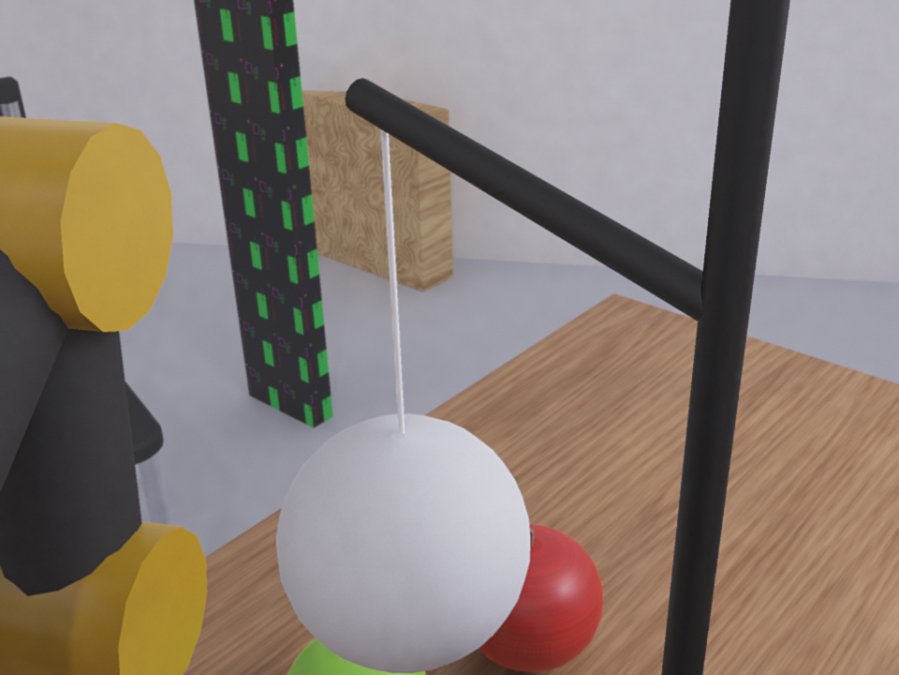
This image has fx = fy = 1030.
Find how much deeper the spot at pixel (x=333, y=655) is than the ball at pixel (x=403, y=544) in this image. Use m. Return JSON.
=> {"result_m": 0.273}
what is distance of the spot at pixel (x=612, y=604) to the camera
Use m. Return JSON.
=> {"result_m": 0.636}
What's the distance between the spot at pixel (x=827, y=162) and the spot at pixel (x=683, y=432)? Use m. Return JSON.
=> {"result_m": 2.030}
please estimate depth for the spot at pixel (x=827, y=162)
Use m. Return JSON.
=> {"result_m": 2.601}
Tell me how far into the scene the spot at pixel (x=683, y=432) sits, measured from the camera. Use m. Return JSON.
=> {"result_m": 0.797}
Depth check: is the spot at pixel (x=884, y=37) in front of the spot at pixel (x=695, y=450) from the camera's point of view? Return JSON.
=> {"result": false}
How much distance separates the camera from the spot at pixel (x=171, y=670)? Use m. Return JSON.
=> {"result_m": 0.409}
